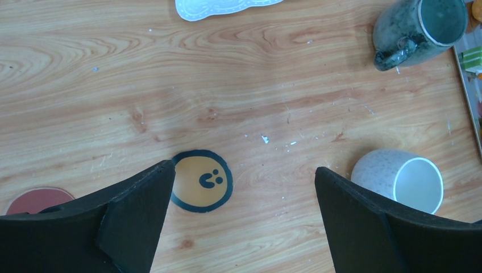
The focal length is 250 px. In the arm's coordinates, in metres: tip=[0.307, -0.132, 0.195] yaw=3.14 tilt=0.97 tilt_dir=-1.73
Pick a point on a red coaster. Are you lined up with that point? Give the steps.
Red coaster: pixel (41, 198)
Going straight down, the gripper lands at: (215, 162)
Gap right in the picture ≈ -0.202 m
Gap up in the picture ≈ -0.045 m
Picture right, in the arm's axes = (cos(yaw), sin(yaw)) = (cos(3.14), sin(3.14)) = (-1.000, 0.002)
Picture up, in the arm's axes = (-sin(yaw), cos(yaw)) = (-0.002, -1.000)
Move = gap right × picture right + gap up × picture up = -0.202 × (-1.000, 0.002) + (-0.045) × (-0.002, -1.000) = (0.202, 0.045) m
Goal = tip + move = (0.307, -0.132) + (0.202, 0.045) = (0.509, -0.087) m
Distance to move = √(0.202² + 0.045²) = 0.207 m
Lined up (within 0.02 m)? 0.207 ≥ 0.02, so no
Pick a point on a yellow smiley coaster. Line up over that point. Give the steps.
Yellow smiley coaster: pixel (203, 181)
Going straight down, the gripper lands at: (215, 162)
Gap right in the picture ≈ -0.015 m
Gap up in the picture ≈ -0.025 m
Picture right, in the arm's axes = (cos(yaw), sin(yaw)) = (cos(3.14), sin(3.14)) = (-1.000, 0.002)
Picture up, in the arm's axes = (-sin(yaw), cos(yaw)) = (-0.002, -1.000)
Move = gap right × picture right + gap up × picture up = -0.015 × (-1.000, 0.002) + (-0.025) × (-0.002, -1.000) = (0.015, 0.025) m
Goal = tip + move = (0.307, -0.132) + (0.015, 0.025) = (0.322, -0.107) m
Distance to move = √(0.015² + 0.025²) = 0.029 m
Lined up before the move (within 0.02 m)? 0.029 ≥ 0.02, so no
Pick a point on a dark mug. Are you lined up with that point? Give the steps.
Dark mug: pixel (420, 25)
Going straight down, the gripper lands at: (215, 162)
Gap right in the picture ≈ 0.242 m
Gap up in the picture ≈ 0.174 m
Picture right, in the arm's axes = (cos(yaw), sin(yaw)) = (cos(3.14), sin(3.14)) = (-1.000, 0.002)
Picture up, in the arm's axes = (-sin(yaw), cos(yaw)) = (-0.002, -1.000)
Move = gap right × picture right + gap up × picture up = 0.242 × (-1.000, 0.002) + 0.174 × (-0.002, -1.000) = (-0.242, -0.174) m
Goal = tip + move = (0.307, -0.132) + (-0.242, -0.174) = (0.065, -0.306) m
Distance to move = √((-0.242)² + (-0.174)²) = 0.298 m
Lined up (within 0.02 m)? 0.298 ≥ 0.02, so no
